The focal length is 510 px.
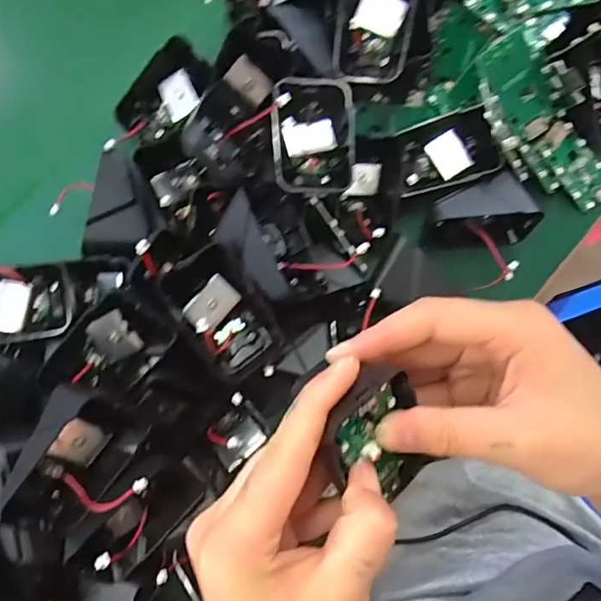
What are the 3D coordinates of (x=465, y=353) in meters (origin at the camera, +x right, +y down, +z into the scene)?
(0.073, 0.023, 0.228)

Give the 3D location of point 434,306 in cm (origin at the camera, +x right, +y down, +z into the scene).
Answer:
(5.6, 0.3, 21.4)

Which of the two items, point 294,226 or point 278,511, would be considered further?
point 294,226

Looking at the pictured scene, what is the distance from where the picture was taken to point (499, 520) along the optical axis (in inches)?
15.45

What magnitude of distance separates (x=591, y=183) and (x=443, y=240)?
11.2 cm

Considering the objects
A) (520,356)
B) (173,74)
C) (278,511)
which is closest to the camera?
(278,511)

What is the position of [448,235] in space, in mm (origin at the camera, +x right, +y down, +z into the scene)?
(97, -43, 339)

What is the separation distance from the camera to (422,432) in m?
0.207

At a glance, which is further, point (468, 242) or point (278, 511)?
point (468, 242)

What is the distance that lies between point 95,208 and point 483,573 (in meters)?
0.337

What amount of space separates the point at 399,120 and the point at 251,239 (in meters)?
0.155

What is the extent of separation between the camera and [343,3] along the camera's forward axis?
314 millimetres

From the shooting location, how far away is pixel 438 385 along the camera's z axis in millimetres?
253

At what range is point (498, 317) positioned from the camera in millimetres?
210

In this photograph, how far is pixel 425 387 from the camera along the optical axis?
25.3 cm

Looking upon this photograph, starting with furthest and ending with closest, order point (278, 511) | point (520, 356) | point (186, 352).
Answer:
point (186, 352) > point (520, 356) > point (278, 511)

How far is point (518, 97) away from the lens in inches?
12.68

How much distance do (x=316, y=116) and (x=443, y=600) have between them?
0.994 feet

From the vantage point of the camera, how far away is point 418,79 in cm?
36.1

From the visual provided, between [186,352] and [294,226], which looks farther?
[294,226]

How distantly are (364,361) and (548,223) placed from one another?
0.214 meters

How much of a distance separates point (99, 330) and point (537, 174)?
0.291 m

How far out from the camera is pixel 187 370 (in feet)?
0.893
